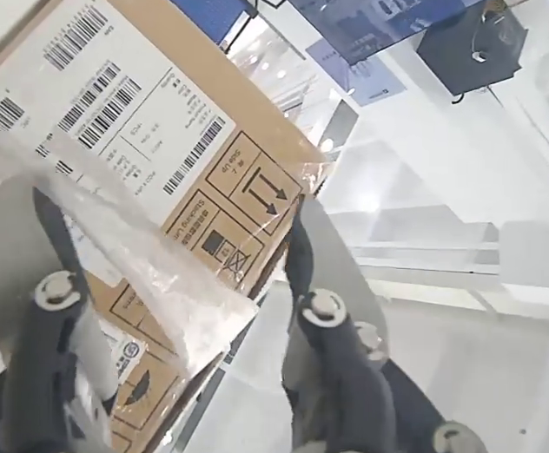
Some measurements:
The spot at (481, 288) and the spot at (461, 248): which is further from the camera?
The spot at (461, 248)
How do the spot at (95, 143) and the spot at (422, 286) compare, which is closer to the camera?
The spot at (95, 143)
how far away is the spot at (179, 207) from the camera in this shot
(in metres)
0.20 m
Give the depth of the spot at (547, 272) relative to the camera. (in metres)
4.95 m
